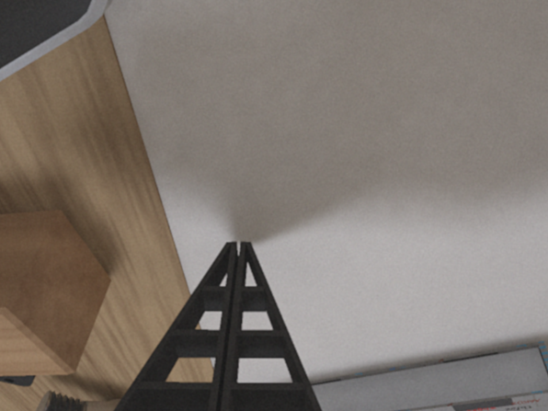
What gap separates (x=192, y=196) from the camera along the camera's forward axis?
0.12 metres

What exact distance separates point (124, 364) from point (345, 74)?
0.517 ft

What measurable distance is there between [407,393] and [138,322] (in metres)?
0.10

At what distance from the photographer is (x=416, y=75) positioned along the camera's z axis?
91 mm

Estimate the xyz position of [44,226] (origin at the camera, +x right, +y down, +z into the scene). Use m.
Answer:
(-0.060, 0.005, 0.121)

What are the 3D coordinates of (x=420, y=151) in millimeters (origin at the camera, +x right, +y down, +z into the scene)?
(34, -12, 104)

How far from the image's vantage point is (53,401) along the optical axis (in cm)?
19.8

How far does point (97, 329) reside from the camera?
0.17m

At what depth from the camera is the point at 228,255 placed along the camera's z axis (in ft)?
0.41

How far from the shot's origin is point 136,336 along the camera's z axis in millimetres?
175

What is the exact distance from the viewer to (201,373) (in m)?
0.20

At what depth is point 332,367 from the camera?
0.604 ft
